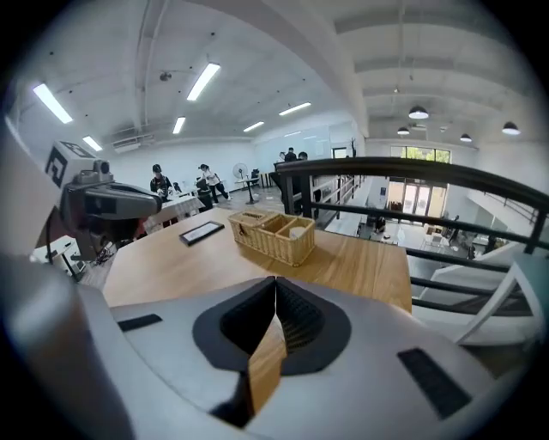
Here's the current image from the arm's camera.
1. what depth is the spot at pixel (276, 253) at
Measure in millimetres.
382mm
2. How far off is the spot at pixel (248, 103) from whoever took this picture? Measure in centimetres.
426.6cm
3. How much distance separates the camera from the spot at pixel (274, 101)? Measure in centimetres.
440.7cm
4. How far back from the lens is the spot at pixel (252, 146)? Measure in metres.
6.813m
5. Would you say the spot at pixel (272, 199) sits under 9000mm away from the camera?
yes
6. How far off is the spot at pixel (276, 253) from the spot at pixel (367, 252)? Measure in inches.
11.3in
